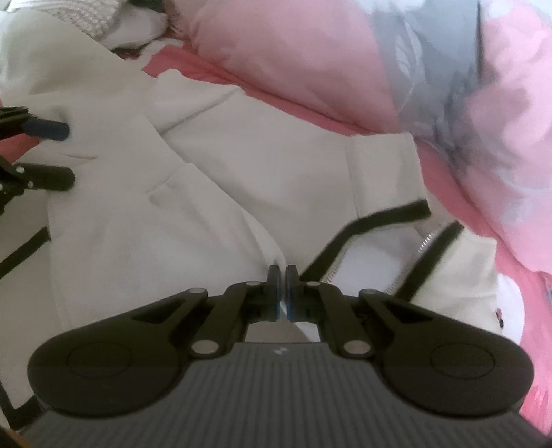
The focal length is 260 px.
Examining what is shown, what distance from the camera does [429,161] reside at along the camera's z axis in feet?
0.785

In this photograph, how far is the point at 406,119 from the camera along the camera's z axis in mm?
218

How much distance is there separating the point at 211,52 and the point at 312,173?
178mm

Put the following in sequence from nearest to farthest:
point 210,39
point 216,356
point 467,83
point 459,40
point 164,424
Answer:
point 164,424
point 216,356
point 459,40
point 467,83
point 210,39

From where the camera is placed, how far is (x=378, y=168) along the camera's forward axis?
162mm

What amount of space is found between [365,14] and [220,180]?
176mm

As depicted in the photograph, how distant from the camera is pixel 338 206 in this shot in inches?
6.40

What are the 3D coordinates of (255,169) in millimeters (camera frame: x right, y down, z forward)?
(-17, -32, 177)

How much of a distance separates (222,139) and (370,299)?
0.515ft

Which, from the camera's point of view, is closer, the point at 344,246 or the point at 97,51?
the point at 344,246

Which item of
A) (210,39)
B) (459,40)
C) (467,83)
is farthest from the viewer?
(210,39)

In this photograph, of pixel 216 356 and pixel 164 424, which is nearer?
pixel 164 424

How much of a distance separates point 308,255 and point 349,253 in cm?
2.5

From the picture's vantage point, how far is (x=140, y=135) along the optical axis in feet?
0.517

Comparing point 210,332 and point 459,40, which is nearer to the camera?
point 210,332

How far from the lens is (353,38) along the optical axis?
0.168 m

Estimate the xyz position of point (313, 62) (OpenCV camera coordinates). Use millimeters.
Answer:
(28, -131, 194)

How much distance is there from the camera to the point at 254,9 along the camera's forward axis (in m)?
0.175

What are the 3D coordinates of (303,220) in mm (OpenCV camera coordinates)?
(14, 3, 158)

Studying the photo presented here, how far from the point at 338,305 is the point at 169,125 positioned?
7.44 inches

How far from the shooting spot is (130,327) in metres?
0.061

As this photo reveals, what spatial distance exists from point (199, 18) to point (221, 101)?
0.106m

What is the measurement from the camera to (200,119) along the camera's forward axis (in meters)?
0.196
